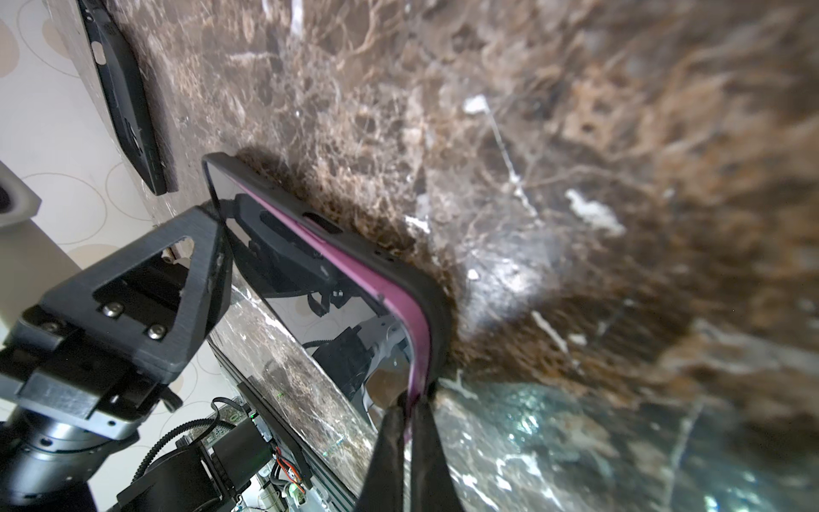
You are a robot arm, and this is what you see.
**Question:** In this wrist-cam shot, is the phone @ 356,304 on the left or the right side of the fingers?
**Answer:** left

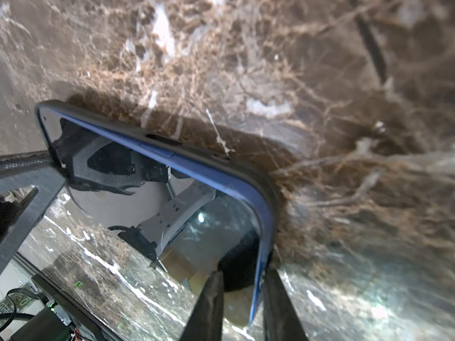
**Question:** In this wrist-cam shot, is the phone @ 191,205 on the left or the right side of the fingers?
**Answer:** left

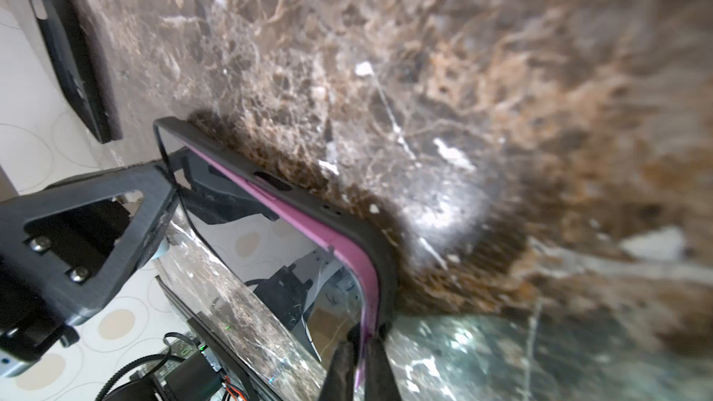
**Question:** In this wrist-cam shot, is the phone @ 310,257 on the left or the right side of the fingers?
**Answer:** left

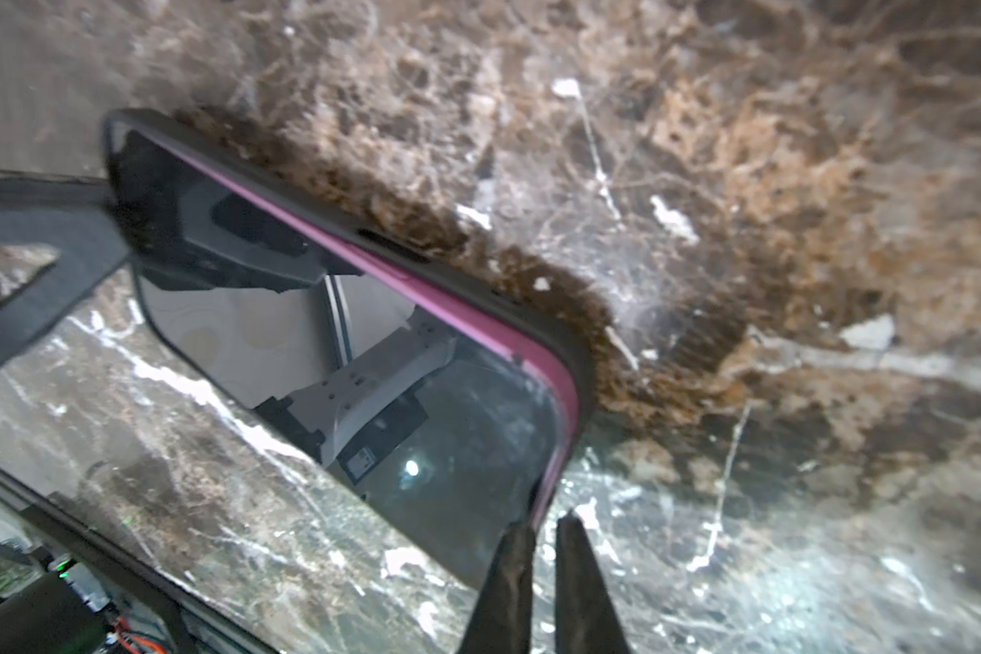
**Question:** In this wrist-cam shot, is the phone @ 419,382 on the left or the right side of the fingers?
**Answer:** left

